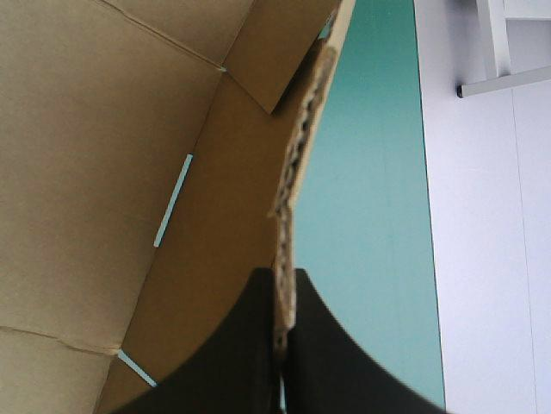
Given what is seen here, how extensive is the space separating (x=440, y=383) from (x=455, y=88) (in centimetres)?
114.5

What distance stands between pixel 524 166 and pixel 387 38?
1386 millimetres

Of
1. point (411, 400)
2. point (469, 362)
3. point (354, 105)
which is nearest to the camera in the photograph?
point (411, 400)

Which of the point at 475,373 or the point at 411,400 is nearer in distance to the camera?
the point at 411,400

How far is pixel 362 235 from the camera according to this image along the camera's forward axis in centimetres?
35.0

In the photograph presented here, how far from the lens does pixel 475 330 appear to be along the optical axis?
1.357 m

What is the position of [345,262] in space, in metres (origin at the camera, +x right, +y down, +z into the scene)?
(0.057, 0.060, 0.341)

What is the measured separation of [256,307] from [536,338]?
1784mm

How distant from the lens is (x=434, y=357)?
39.2 cm

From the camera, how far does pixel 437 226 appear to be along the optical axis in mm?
1283

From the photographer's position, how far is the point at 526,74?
4.088 ft

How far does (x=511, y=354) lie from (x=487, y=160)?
660mm

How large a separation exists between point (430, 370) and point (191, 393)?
1.269 ft

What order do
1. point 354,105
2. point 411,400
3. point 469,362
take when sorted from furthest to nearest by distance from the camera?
1. point 469,362
2. point 354,105
3. point 411,400

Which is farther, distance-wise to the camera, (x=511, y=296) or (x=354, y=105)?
(x=511, y=296)

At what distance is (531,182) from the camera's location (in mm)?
1522

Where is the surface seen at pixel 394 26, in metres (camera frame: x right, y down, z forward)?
(0.103, -0.138, 0.367)

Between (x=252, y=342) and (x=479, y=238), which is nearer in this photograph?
(x=252, y=342)

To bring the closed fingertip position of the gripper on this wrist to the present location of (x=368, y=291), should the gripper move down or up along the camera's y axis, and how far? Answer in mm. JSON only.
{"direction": "down", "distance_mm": 55}

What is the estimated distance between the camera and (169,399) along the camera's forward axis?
0.201ft

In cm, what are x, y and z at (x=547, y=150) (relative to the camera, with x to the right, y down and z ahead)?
(99.9, -13.4, 157.4)

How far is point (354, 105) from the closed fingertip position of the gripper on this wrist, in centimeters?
25.1

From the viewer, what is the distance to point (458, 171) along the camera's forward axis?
1.336m

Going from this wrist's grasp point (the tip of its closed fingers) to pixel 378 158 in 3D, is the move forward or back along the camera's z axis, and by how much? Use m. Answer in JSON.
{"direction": "forward", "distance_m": 0.236}

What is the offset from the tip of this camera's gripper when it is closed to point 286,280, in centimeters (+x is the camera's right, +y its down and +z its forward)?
(0.2, -0.9, -1.5)

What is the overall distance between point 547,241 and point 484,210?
387mm

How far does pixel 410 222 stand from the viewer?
1.243ft
